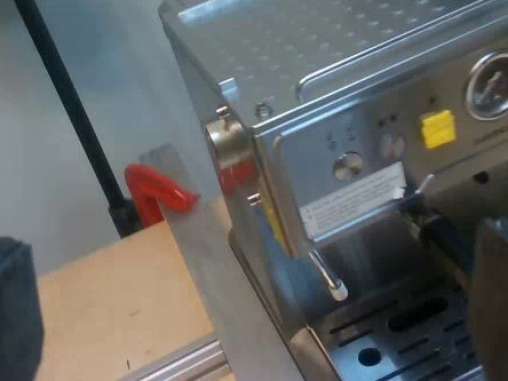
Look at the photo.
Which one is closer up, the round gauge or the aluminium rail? Going with the round gauge.
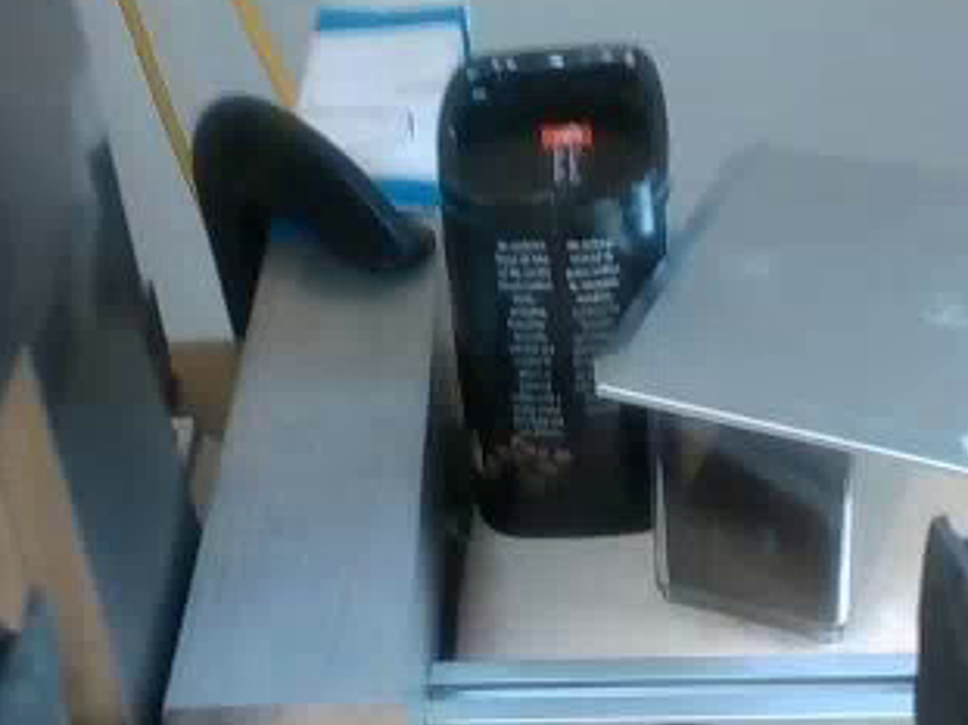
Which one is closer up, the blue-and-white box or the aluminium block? Going with the aluminium block.
